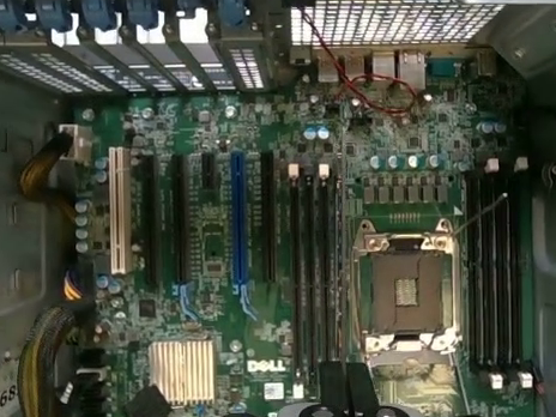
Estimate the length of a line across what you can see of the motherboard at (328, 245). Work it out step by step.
Actual size ≈ 31.8 cm
Edges: (77, 252), (528, 240)
Size in pixels = √((528 − 77)² + (252 − 240)²) = 451 px
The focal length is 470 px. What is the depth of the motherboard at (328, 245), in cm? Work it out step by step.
Depth = focal length × actual size / size in pixels = 470 × 31.8 / 451 = 33.1 cm
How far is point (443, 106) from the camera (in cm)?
33.8
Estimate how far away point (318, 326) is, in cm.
33.3
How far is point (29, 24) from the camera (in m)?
0.221
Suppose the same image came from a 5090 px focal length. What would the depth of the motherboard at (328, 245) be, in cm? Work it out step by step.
Depth = focal length × actual size / size in pixels = 5090 × 31.8 / 451 = 358.9 cm
